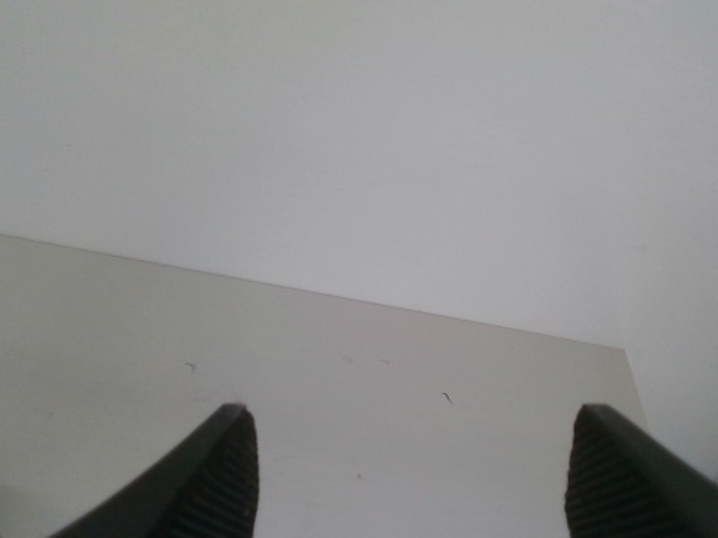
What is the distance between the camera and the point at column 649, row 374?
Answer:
around 26.4 inches
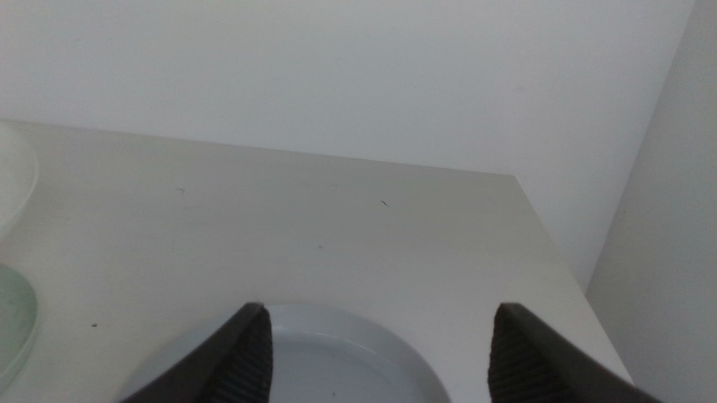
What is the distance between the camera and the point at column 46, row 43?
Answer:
around 23.2 inches
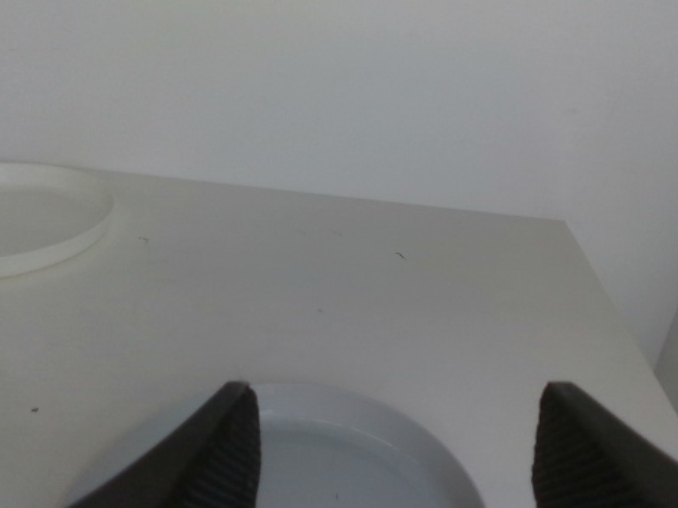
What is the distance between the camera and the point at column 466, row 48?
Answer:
around 22.6 inches
